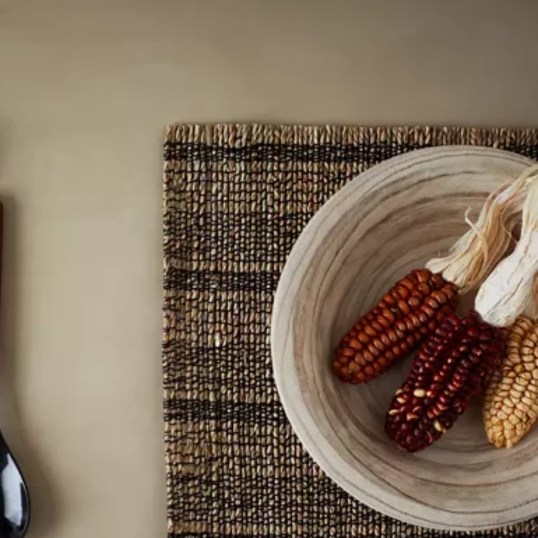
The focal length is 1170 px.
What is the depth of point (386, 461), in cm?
80.3
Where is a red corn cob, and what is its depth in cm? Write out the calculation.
Position in the image: (443, 380)
Edge pixels: (398, 445), (485, 323)
Apparent size = sqrt((485 - 398)^2 + (445 - 323)^2) = 150 px
True size ≈ 10.0 cm
Depth = focal length * true size / apparent size = 1170 * 10.0 / 150 = 78.0 cm
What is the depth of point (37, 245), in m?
0.850
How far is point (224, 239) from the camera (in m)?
0.845
